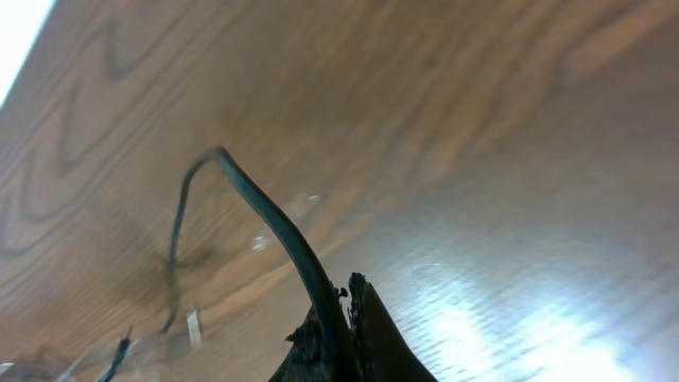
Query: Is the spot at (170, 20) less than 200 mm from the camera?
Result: no
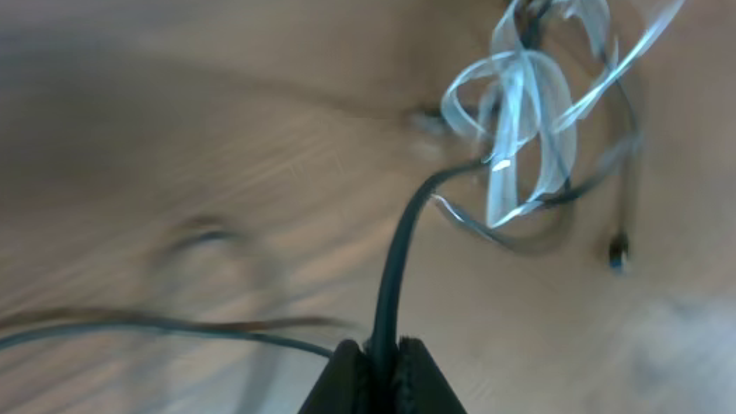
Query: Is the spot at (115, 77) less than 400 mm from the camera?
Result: yes
